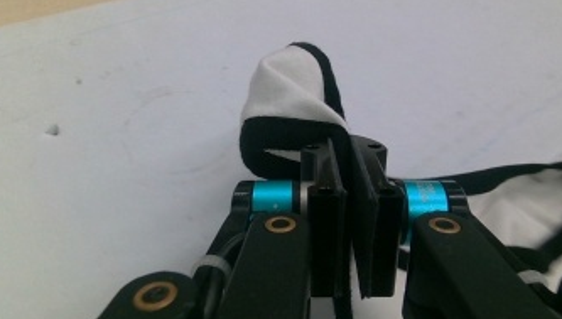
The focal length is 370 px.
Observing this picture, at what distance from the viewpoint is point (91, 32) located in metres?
0.21

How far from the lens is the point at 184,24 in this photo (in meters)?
0.22

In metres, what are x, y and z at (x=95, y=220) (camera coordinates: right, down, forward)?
(-0.069, 0.023, 0.142)

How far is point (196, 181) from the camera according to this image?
15.4 cm

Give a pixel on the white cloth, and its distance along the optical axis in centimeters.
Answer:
(287, 90), 11.6 centimeters

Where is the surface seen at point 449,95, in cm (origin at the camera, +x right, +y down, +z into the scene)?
(9.2, -3.5, 19.4)

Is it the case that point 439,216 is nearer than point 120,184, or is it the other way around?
point 439,216

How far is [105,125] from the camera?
171mm

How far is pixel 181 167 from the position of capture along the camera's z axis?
158 mm

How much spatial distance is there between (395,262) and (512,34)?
0.23 meters

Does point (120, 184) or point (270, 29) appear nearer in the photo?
point (120, 184)

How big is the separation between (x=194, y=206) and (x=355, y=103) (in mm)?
95

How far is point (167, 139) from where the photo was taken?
6.60 inches

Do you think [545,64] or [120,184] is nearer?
[120,184]

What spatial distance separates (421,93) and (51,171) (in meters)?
0.18

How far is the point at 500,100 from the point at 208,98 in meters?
0.16

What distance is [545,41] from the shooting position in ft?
0.77

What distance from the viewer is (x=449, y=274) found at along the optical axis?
0.192 feet
